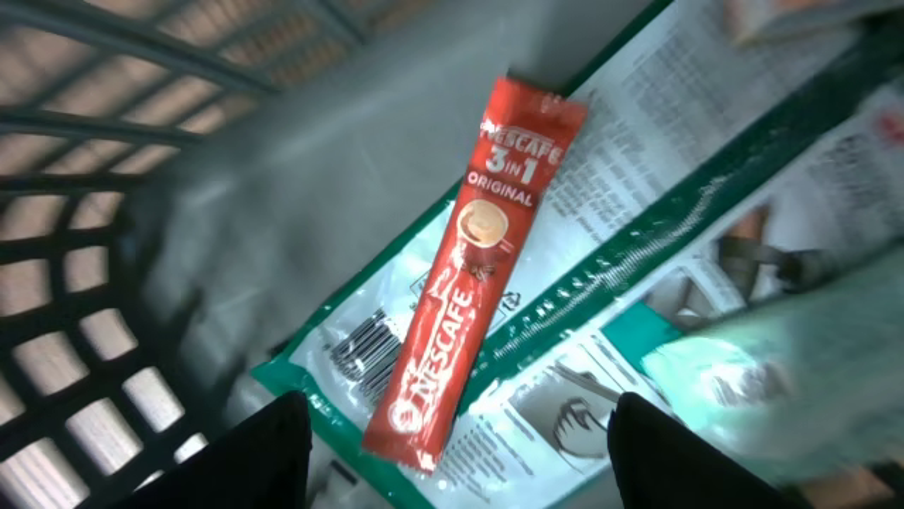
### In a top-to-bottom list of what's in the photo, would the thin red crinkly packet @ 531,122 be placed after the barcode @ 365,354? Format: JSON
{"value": "no"}

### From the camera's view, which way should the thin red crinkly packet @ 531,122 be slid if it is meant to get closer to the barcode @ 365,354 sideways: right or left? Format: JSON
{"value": "left"}

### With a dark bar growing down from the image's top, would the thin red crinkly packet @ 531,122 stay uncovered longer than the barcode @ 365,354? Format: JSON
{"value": "no"}

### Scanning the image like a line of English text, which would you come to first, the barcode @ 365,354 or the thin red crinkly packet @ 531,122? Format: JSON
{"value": "the barcode"}

